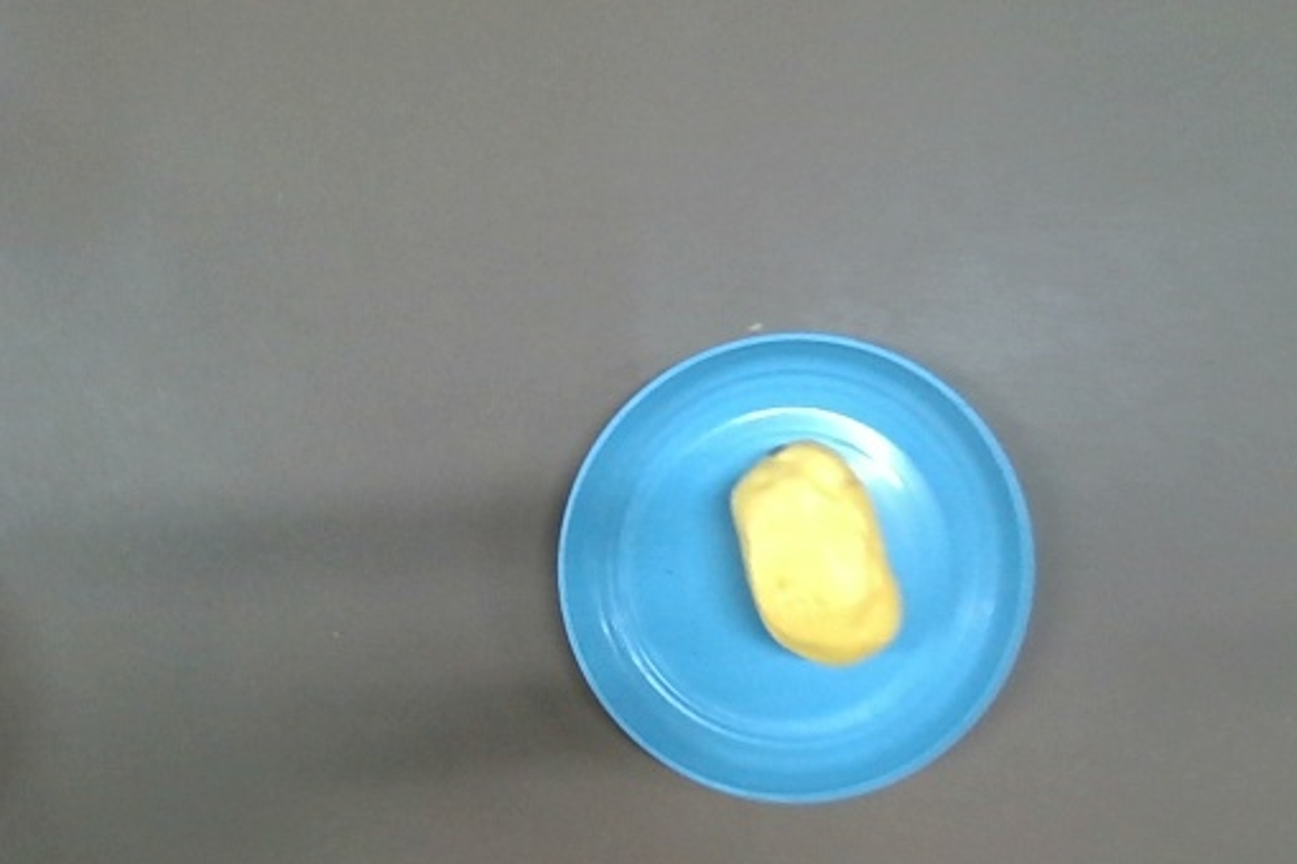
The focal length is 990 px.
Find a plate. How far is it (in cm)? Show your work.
Position in the image: (663, 666)
Endpoints: (559, 568), (1035, 568)
Size in the image = 1035 - 559 = 476 px
True size ≈ 19.8 cm
Distance from the camera = focal length · true size / size in the image = 990 · 19.8 / 476 = 41.2 cm
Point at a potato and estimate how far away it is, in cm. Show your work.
Position in the image: (816, 551)
Endpoints: (779, 451), (850, 664)
Size in the image = √((850 - 779)² + (664 - 451)²) = 225 px
True size ≈ 8.9 cm
Distance from the camera = focal length · true size / size in the image = 990 · 8.9 / 225 = 39.2 cm
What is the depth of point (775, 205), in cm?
41.2
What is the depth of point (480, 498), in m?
0.428
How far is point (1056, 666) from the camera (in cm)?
43.7
